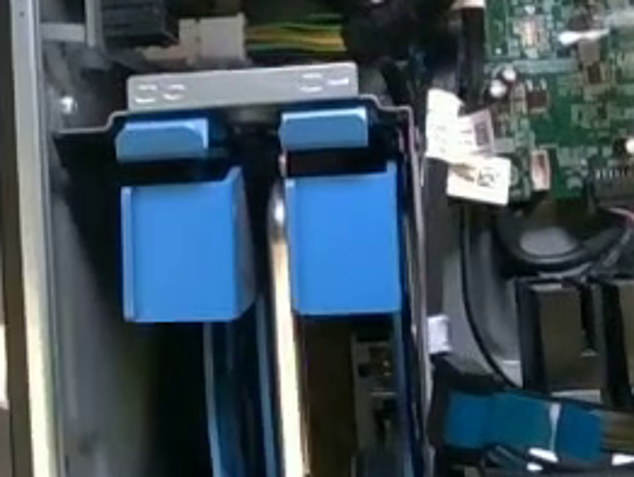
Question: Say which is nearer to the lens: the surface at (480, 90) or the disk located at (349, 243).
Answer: the disk located at (349, 243)

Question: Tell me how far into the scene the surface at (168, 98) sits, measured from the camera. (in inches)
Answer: 7.3 inches

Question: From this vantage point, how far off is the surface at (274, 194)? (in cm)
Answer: 19.5 centimetres

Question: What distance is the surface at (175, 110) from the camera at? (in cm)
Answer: 18.4 centimetres

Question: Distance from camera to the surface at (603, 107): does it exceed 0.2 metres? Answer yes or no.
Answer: yes

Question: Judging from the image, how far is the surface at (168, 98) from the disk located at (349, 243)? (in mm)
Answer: 45 millimetres

